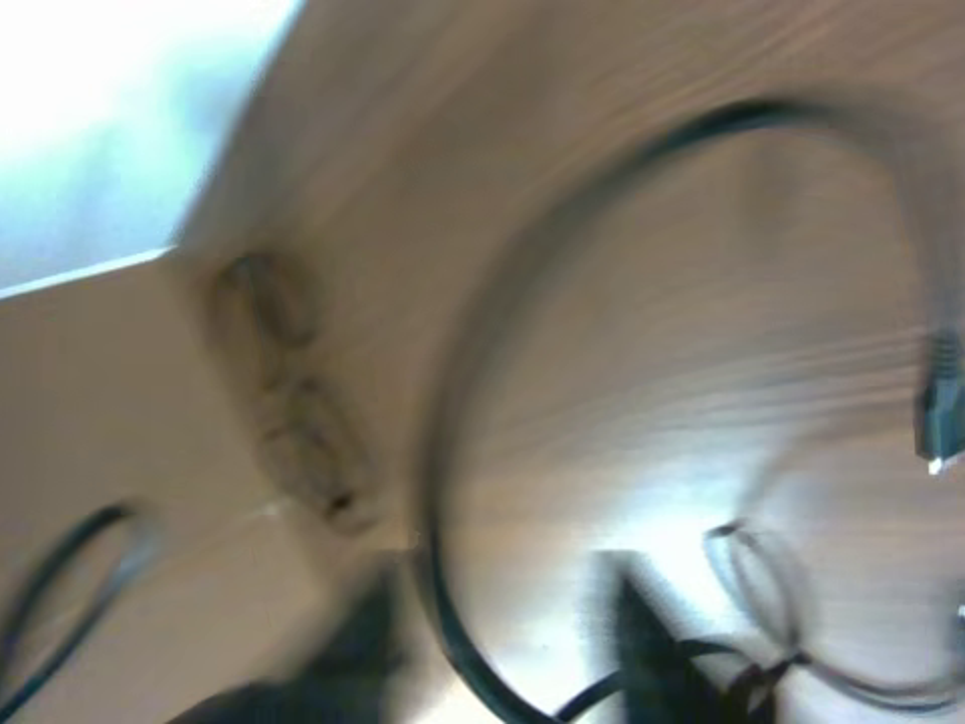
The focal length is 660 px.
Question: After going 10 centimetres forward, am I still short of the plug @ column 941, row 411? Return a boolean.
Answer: True

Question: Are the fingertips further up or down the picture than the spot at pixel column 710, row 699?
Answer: Up

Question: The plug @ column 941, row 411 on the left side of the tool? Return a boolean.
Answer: False

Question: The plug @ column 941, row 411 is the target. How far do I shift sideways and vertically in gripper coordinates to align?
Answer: Right by 20.0 centimetres and down by 7.3 centimetres

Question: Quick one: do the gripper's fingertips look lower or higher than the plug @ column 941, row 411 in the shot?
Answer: Lower

